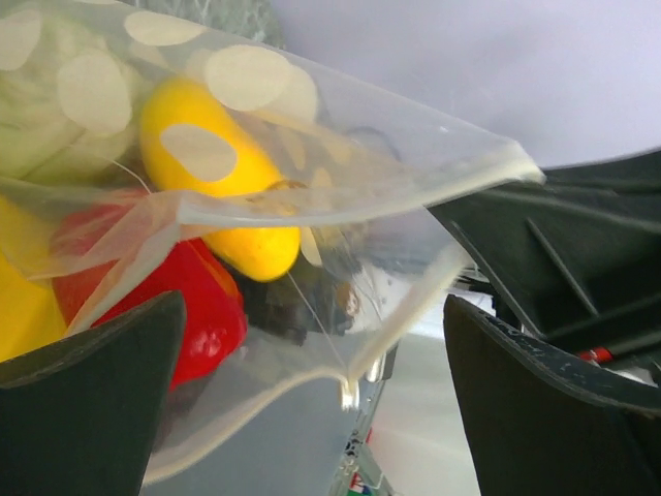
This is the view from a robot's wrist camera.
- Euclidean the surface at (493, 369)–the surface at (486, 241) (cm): 6.6
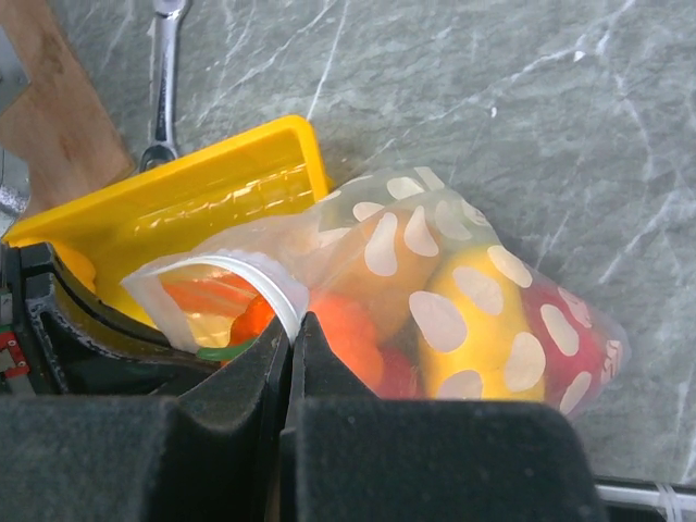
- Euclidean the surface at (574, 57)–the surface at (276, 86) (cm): 25.4
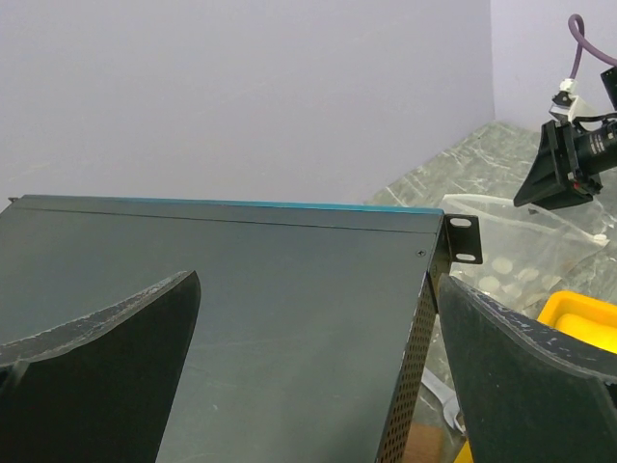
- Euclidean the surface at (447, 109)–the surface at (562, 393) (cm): 89.0
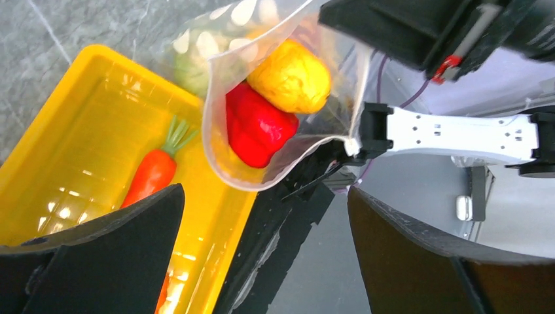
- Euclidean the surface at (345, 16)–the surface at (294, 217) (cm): 33.4
